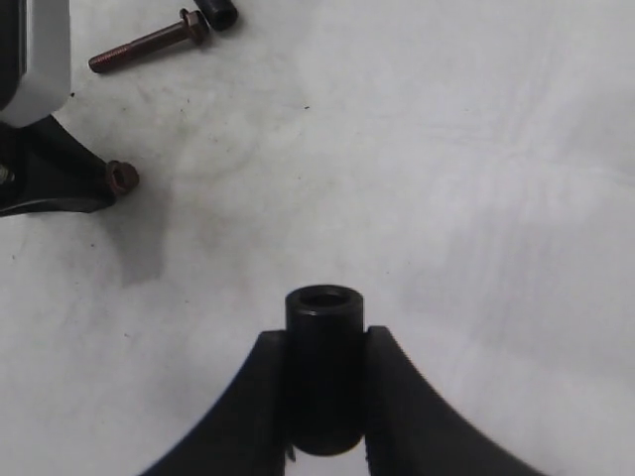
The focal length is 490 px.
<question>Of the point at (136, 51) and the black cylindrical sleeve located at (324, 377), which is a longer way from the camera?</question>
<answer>point at (136, 51)</answer>
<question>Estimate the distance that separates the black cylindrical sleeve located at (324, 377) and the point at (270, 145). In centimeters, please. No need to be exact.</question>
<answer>17</answer>
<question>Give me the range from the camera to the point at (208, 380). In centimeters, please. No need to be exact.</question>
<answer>25</answer>
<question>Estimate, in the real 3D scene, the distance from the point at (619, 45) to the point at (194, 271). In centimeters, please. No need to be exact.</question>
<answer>23</answer>
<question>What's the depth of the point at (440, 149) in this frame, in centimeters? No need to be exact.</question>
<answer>24</answer>
